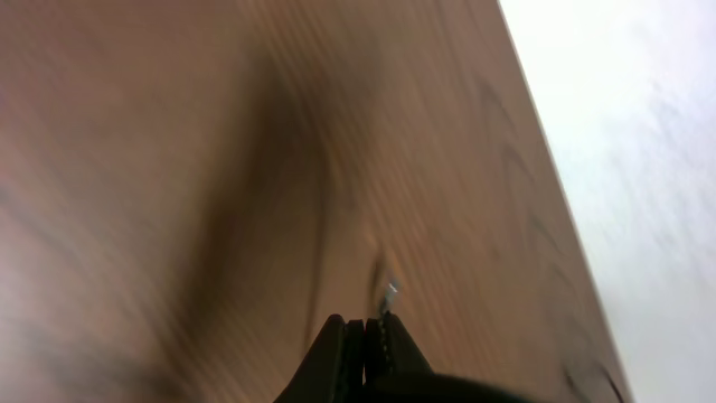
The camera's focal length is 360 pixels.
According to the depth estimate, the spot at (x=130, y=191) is 9.3 inches from the camera.
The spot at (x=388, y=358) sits 2.7 inches from the camera.
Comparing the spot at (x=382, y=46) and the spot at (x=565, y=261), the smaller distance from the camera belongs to the spot at (x=382, y=46).
